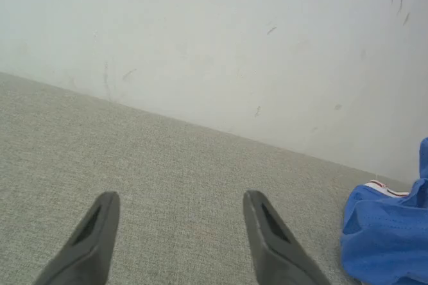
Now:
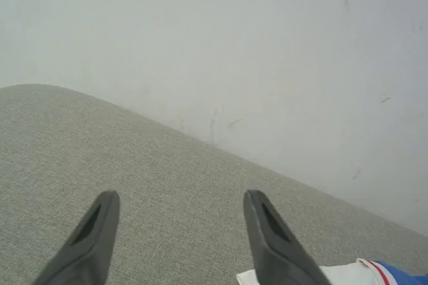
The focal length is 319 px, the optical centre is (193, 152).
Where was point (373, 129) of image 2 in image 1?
[266, 62]
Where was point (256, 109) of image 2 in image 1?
[149, 55]
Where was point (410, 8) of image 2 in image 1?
out of view
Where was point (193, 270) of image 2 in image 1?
[53, 229]
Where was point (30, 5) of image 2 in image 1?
out of view
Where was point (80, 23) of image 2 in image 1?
out of view
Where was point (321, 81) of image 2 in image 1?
[208, 16]
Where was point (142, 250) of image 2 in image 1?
out of view
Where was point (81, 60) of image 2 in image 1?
out of view
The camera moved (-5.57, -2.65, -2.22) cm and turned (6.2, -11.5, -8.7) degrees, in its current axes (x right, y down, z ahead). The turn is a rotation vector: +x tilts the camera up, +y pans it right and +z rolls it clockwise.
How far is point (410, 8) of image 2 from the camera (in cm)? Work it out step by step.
Match in image 1: out of view, so can't triangulate
Depth: about 42.1 cm
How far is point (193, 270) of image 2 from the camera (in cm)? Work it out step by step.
Match in image 1: (53, 229)
Lens distortion: small
Corrected for the turn = (53, 229) rotated by (-6.2, 11.5, 8.7) degrees = (109, 243)
Disparity in x = 109 - 193 = -84 px
Pixels from centre = 109 - 193 = -84 px
Depth = (focal length * move right - pixels from centre * move ahead) / disparity = (319 * (-5.57) - (-84) * (-2.22)) / (-84) = (-1776.83 - 186.48) / (-84) = -1963.31 / (-84) = 23.4 cm
